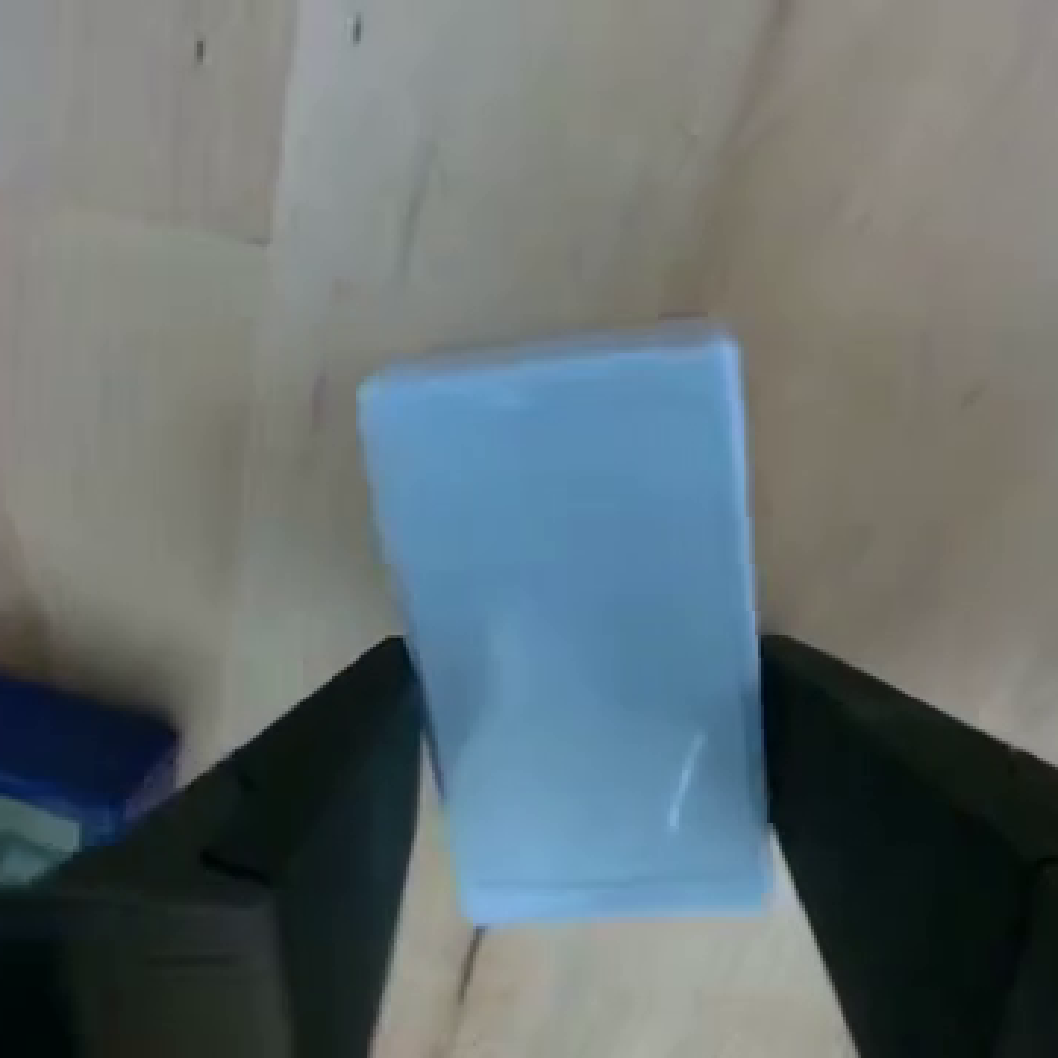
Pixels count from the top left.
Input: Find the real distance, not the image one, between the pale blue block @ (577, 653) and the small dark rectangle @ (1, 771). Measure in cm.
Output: 7.0 centimetres
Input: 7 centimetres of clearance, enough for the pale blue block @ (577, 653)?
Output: yes
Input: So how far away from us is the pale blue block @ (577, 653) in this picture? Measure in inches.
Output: 3.7 inches
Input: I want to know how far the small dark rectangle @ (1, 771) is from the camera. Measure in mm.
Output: 110 millimetres
